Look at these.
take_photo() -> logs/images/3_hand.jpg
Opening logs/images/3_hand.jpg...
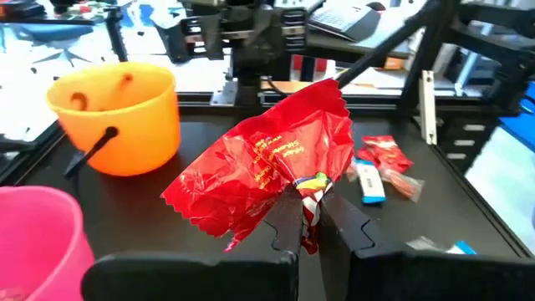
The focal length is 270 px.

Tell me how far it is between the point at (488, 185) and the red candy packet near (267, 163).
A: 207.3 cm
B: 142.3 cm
A

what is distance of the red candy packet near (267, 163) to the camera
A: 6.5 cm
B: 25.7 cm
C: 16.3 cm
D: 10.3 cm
D

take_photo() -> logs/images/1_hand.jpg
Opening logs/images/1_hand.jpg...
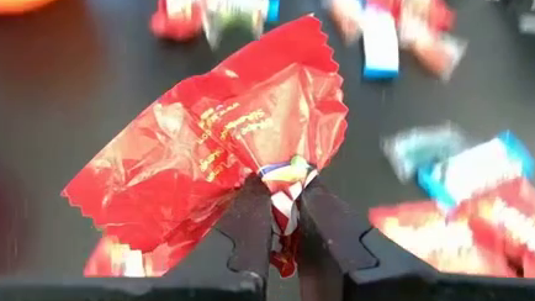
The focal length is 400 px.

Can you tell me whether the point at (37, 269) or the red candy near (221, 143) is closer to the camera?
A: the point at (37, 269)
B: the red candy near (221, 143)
B

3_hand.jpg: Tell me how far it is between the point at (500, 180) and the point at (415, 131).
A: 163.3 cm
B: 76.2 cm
A

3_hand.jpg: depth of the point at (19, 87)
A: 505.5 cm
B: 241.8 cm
B

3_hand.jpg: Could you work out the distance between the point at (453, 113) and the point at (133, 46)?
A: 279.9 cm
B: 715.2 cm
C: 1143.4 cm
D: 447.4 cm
A

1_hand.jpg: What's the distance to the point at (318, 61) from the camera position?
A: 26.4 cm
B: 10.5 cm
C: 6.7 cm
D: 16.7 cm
B

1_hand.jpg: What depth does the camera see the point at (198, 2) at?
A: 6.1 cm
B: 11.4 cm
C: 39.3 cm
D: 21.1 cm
C

